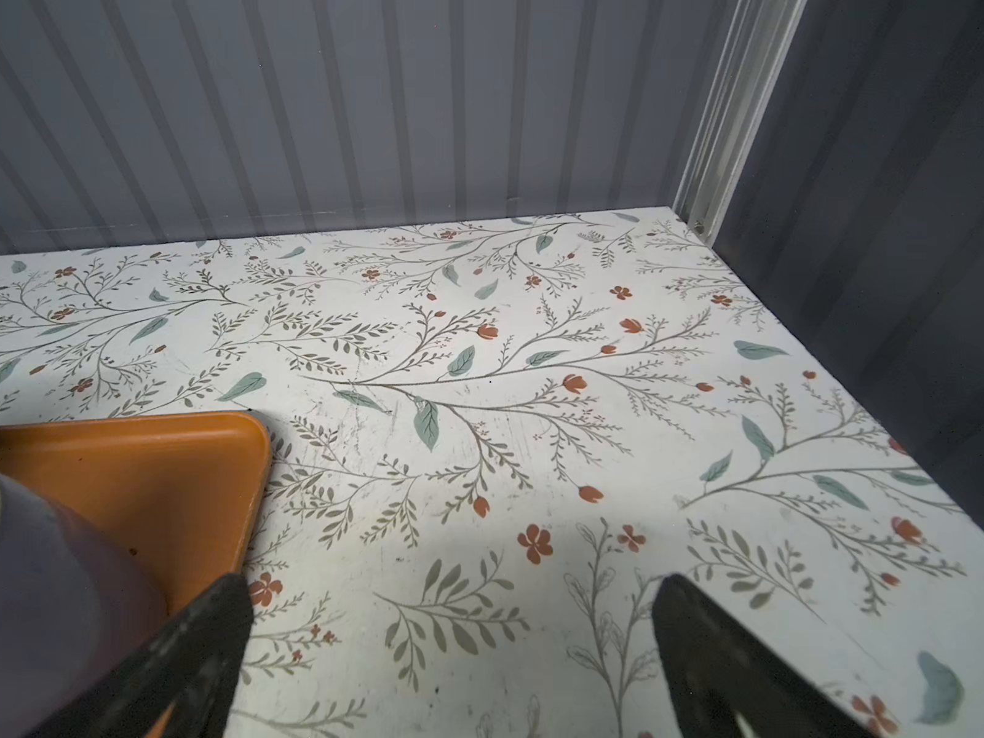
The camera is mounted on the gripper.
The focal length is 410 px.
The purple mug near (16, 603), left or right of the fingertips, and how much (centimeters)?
11.9 centimeters to the left
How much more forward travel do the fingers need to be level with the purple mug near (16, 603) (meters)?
0.013 meters
